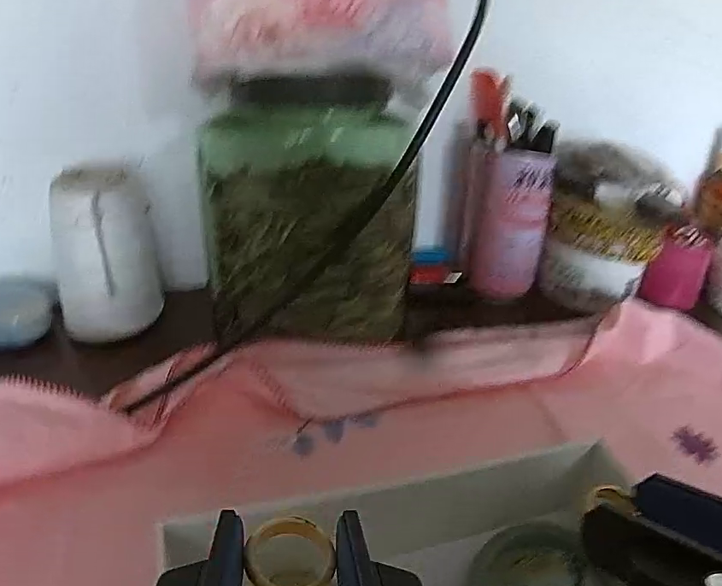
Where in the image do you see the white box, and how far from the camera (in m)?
(374, 497), 0.178 m

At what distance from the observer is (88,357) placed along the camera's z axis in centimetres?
32.0

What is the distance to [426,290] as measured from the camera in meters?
0.41

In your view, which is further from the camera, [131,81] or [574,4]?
[574,4]

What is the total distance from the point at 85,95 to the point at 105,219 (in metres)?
0.10

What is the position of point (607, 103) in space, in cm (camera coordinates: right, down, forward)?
(22.6, -18.1, 42.4)

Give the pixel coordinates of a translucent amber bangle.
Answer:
(289, 555)

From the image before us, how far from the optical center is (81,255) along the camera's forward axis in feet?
1.00

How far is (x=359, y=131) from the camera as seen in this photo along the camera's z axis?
10.21 inches

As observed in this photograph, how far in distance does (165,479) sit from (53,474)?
2.36 inches

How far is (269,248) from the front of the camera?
26.6 cm

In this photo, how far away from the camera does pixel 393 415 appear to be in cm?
27.9

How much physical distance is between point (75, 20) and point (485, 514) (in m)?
0.39

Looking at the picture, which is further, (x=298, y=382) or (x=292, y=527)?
(x=298, y=382)

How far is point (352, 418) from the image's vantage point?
0.903 feet

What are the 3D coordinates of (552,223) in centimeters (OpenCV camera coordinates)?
(15.5, -6.1, 40.5)

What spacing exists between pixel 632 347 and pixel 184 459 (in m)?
0.31

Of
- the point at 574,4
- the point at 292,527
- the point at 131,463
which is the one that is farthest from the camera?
the point at 574,4

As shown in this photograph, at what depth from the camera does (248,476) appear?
0.769 feet
